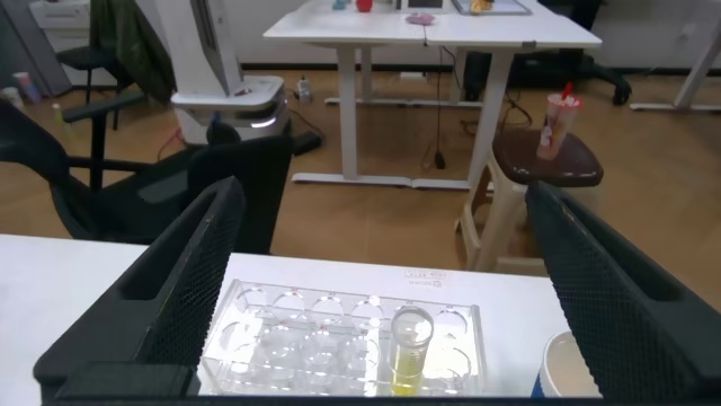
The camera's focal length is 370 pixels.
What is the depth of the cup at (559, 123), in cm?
107.9
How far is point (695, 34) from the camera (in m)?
2.681
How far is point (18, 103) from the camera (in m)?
2.638
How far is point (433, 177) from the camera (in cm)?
185.8
